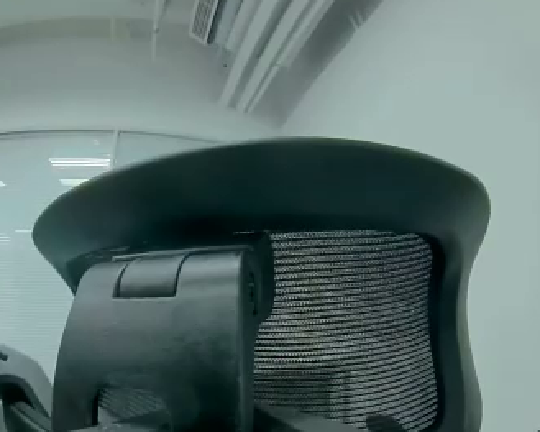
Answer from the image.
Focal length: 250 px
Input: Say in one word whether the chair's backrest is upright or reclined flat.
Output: Upright
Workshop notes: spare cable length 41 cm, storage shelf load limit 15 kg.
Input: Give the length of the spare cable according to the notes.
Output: 41 cm
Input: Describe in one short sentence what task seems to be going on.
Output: No clear task is visible; the camera is just facing an office chair in a room.
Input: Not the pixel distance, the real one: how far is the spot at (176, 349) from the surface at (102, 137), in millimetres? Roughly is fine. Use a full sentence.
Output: A string stretched from the spot at (176, 349) to the surface at (102, 137) would measure 2099 millimetres.
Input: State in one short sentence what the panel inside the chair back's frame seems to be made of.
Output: It seems to be made of woven mesh fabric.
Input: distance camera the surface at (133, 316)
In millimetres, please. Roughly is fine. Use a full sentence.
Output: The surface at (133, 316) lies at roughly 73 millimetres from the camera.
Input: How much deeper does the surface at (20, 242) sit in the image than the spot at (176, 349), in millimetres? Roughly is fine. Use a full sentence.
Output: Subtracting the depth of the spot at (176, 349) from that of the surface at (20, 242) gives 1116 millimetres.
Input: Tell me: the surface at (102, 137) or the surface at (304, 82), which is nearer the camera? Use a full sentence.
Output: Weighing the surface at (102, 137) against the surface at (304, 82) for camera distance, the nearer is the surface at (102, 137).
